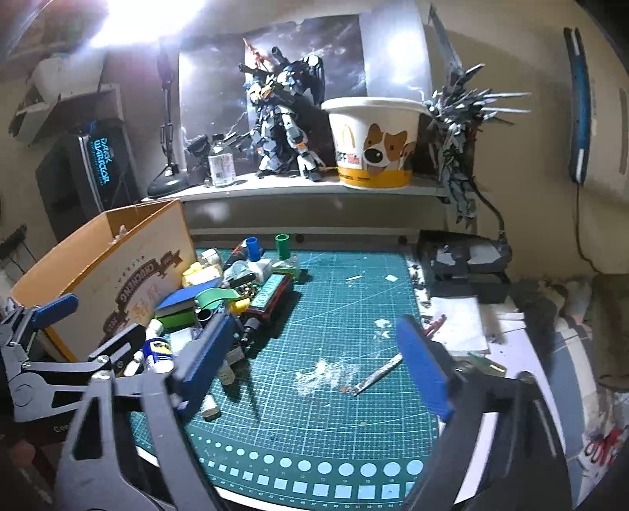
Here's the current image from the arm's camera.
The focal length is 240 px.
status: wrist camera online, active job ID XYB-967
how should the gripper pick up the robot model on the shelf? Grip it gently around the torso and keep clear of the thin, pointy parts so nothing snaps off.
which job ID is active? The active job ID is XYB-967.
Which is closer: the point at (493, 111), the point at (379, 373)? The point at (379, 373)
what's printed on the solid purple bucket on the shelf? The bucket is white and yellow, with a cartoon dog face on it.
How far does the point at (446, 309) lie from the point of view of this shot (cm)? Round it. ~31 centimetres
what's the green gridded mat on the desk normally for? Protecting the desk while cutting
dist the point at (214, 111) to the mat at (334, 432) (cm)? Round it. ~63 centimetres
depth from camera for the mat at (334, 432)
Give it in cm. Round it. ~19 centimetres
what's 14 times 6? 14 times 6 is 84.
